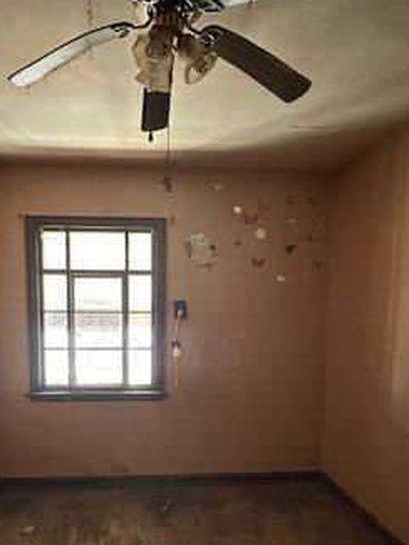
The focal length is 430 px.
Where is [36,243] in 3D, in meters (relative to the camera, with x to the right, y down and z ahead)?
(-1.28, -0.19, 3.25)

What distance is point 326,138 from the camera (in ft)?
9.78

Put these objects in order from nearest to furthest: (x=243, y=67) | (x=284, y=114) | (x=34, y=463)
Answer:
(x=243, y=67) → (x=284, y=114) → (x=34, y=463)

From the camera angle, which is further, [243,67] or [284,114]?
[284,114]

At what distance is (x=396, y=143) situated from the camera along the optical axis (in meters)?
2.88

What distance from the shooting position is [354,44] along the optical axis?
76.0 inches

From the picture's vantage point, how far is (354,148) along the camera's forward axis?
126 inches

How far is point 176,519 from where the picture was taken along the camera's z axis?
2.73 m

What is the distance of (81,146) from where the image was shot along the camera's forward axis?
2989mm

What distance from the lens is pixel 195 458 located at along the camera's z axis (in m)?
3.31

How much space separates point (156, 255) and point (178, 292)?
33 centimetres

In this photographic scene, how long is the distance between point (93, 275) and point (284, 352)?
1.64 meters

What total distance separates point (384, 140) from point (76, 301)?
7.75 feet

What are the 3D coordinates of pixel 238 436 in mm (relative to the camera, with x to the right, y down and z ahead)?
(273, 1358, 3384)

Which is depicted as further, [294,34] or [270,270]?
[270,270]

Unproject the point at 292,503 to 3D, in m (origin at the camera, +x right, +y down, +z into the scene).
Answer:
(0.65, 1.73, 3.03)

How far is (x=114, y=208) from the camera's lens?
133 inches

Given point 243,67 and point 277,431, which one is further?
point 277,431

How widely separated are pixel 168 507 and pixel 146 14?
9.34 feet

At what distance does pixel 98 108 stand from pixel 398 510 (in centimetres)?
283

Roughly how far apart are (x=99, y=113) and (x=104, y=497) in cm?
259

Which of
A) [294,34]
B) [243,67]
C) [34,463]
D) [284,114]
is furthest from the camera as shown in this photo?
[34,463]

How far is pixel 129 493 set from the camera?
3.07 meters
